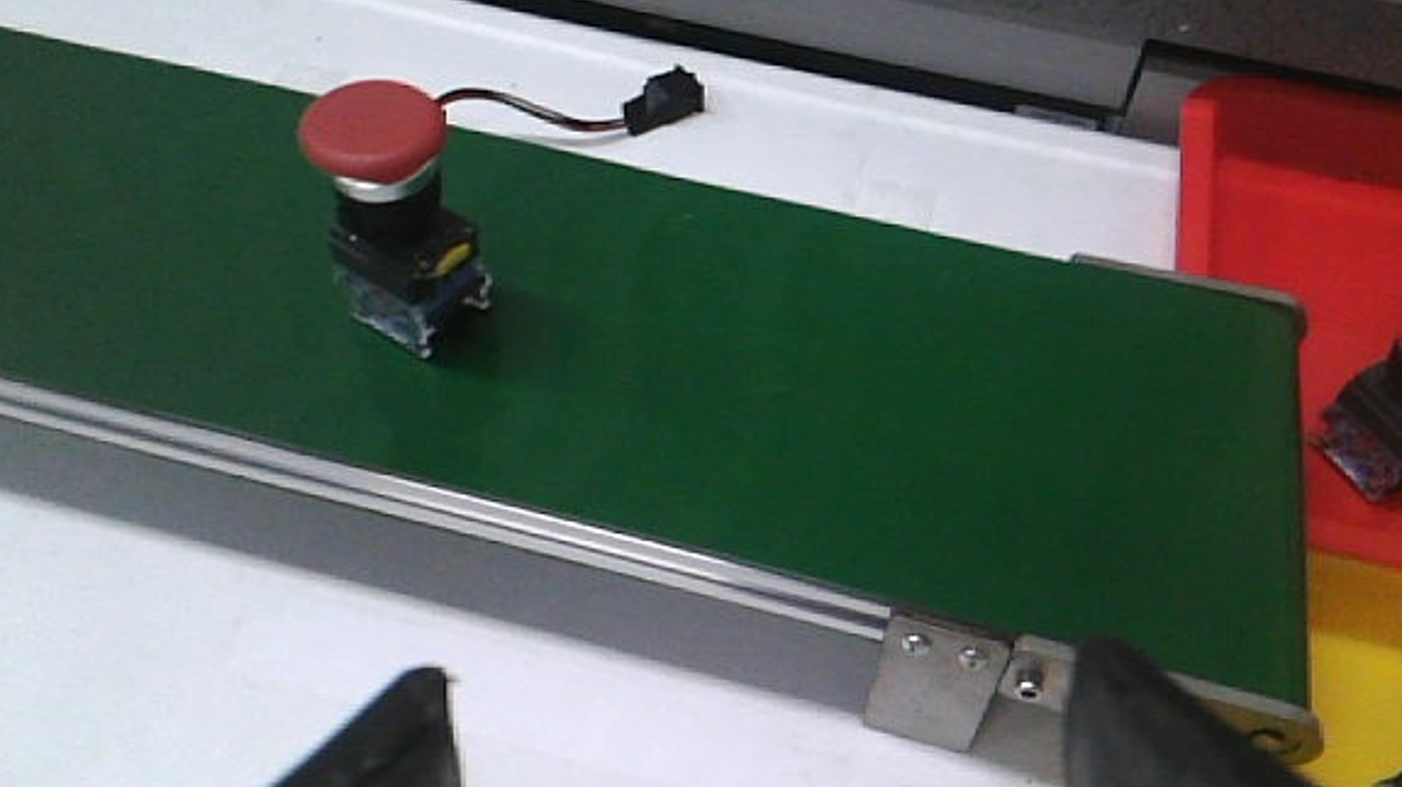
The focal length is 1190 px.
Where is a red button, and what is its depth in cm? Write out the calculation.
Location: (371, 130)
Endpoints: (298, 131), (444, 131)
Size in pixels = 444 - 298 = 146 px
True size: about 3.8 cm
Depth = focal length * true size / size in pixels = 1190 * 3.8 / 146 = 31.0 cm
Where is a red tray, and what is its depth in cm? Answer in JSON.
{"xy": [1339, 201], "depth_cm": 53.1}
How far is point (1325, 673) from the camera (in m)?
0.387
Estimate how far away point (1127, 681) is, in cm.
11.2
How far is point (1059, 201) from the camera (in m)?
0.523
